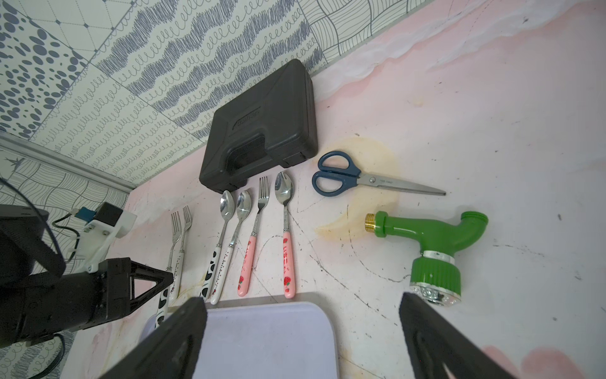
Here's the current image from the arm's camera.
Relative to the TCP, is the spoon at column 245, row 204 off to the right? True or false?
false
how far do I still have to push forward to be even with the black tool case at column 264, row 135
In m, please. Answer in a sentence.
Counting only the direction the gripper points, the black tool case at column 264, row 135 is ahead of the jaw tips by 0.286 m.
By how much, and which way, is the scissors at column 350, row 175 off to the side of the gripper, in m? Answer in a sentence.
I need to move sideways to line up with the scissors at column 350, row 175, and the move is 0.068 m to the right.
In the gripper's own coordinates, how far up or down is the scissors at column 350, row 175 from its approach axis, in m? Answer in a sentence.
For the arm to point straight at the scissors at column 350, row 175, its up/down shift in gripper coordinates is 0.032 m down.
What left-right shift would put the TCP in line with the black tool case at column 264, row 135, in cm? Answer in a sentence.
I need to move sideways to line up with the black tool case at column 264, row 135, and the move is 6.3 cm to the left.
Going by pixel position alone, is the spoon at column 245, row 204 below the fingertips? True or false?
False.
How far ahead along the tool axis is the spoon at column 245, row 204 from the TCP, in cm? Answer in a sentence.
The gripper's remaining advance to be level with the spoon at column 245, row 204 is 26.4 cm.
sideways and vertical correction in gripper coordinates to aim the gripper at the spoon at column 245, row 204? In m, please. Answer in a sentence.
To line the gripper up with the spoon at column 245, row 204 in its own frame, it should move 0.101 m to the left and 0.109 m down.
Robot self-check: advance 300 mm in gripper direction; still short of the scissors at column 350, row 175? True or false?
false
